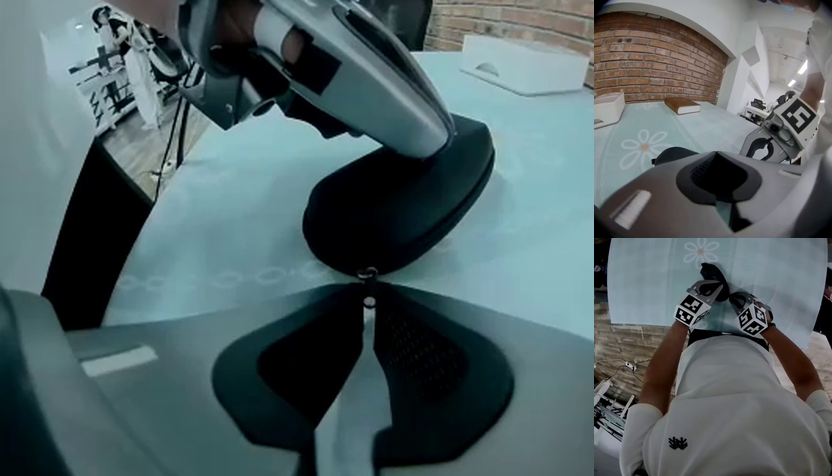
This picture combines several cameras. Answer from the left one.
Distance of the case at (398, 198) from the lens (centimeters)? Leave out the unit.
10.9
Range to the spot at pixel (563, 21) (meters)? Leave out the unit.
0.172
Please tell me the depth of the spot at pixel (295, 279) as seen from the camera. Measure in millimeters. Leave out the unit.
145
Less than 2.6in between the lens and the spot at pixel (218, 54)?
No
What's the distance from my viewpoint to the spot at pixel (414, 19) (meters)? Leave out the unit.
0.690
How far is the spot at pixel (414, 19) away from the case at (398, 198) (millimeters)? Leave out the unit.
1217
